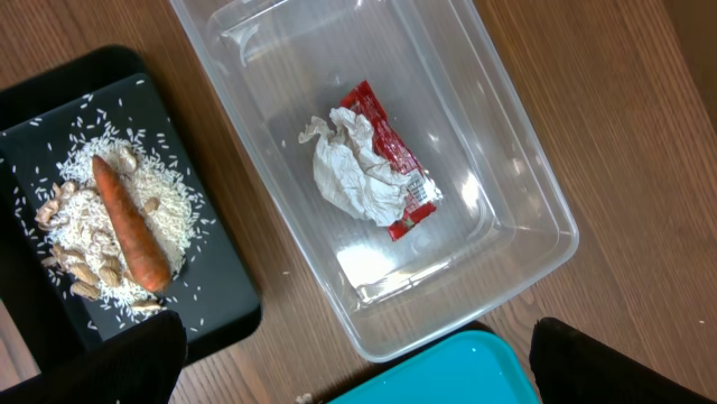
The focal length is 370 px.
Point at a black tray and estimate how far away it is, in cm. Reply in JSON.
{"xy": [105, 74], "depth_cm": 32.1}
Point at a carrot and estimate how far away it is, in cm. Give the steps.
Pixel: (146, 258)
Endpoints: (93, 168), (162, 290)
Apparent size = sqrt((162 - 93)**2 + (290 - 168)**2) = 140 px
Physical size ~ 12.2 cm
Distance from the camera = focal length * physical size / apparent size = 370 * 12.2 / 140 = 32.2 cm
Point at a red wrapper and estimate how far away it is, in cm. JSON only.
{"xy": [360, 101], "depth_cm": 30.4}
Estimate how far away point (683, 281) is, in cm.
39.2
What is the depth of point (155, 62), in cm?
33.9
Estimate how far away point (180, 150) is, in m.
0.34
